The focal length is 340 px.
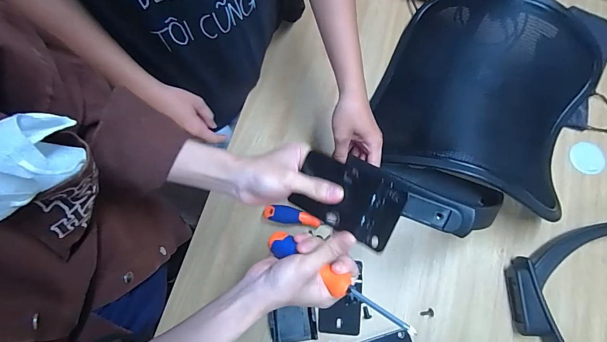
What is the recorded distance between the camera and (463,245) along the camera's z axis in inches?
25.40

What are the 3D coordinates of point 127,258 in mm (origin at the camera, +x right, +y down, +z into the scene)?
(-229, 114, 445)

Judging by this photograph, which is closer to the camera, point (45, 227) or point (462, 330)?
point (45, 227)

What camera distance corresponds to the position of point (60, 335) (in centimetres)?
30.4

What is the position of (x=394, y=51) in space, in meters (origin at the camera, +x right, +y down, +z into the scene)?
(0.198, -0.260, 0.739)

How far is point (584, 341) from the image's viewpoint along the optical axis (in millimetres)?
583

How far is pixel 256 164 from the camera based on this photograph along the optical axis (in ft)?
1.240

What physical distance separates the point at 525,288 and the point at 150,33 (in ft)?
2.360

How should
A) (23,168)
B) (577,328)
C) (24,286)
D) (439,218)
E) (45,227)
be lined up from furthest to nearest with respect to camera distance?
(577,328)
(439,218)
(45,227)
(24,286)
(23,168)

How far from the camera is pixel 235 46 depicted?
0.552m

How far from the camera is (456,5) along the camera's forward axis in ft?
2.364

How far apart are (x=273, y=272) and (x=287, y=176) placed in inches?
4.00

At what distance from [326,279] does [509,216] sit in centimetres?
47.8

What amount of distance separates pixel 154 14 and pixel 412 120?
493 mm

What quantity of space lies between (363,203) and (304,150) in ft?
0.307

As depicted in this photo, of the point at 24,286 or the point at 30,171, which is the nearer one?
the point at 30,171

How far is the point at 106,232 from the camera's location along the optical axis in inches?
16.73

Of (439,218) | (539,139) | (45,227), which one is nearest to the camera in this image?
(45,227)

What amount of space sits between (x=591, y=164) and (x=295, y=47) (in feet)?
2.152

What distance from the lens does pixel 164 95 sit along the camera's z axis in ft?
1.840

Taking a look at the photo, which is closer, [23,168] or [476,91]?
[23,168]

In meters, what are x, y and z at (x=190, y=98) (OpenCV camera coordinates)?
(-0.193, -0.124, 0.581)

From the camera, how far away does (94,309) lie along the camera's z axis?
1.281ft
